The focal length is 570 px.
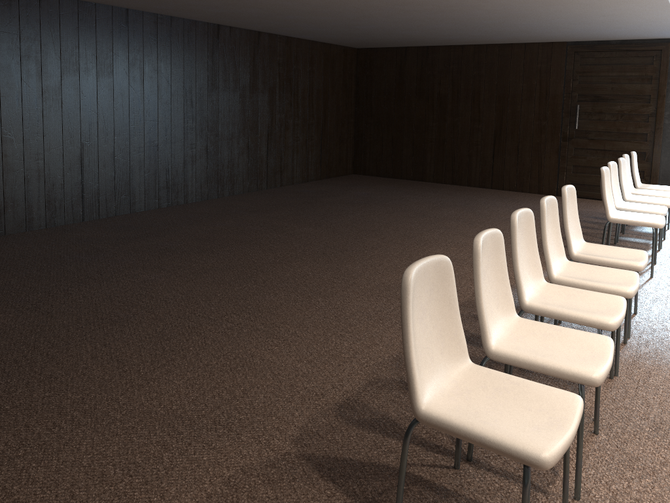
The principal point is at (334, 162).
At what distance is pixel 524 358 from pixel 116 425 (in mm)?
1768

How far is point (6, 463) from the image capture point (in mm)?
2248

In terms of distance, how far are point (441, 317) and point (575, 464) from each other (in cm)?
90

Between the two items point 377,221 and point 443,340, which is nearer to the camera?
point 443,340

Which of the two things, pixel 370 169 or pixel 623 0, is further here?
pixel 370 169

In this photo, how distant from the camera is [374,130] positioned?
11042 millimetres

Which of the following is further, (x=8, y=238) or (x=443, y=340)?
(x=8, y=238)

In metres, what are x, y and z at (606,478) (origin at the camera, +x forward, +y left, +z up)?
(2.25, -1.07, -1.24)

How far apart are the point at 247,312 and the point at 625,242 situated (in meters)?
4.39

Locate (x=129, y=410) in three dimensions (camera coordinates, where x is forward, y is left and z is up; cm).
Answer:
(265, 95, -114)

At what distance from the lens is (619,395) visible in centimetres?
290

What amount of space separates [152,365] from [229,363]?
1.36 feet

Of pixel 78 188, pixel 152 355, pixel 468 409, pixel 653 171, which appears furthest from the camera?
pixel 653 171

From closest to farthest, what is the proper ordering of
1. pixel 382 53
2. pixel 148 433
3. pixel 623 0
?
pixel 148 433
pixel 623 0
pixel 382 53

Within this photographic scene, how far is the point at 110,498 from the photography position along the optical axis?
6.79ft

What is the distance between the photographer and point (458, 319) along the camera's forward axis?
7.09 feet

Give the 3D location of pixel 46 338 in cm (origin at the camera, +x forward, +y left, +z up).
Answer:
(339, 171, -104)

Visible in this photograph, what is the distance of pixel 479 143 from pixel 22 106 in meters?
7.00

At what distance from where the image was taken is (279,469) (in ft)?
7.40

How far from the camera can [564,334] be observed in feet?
8.15

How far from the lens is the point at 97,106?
21.5 feet

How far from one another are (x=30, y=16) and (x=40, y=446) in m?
4.77

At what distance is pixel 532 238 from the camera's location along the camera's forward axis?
3.15 metres
